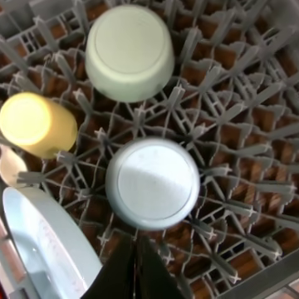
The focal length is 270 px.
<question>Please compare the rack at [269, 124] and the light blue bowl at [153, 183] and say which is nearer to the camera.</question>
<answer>light blue bowl</answer>
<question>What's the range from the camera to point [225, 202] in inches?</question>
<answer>14.4</answer>
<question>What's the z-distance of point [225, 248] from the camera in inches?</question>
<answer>14.3</answer>
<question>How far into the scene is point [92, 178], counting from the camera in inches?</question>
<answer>14.3</answer>
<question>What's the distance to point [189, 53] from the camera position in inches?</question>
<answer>13.9</answer>
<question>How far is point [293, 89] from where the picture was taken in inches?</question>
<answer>15.2</answer>
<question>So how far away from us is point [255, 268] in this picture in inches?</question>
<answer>14.5</answer>
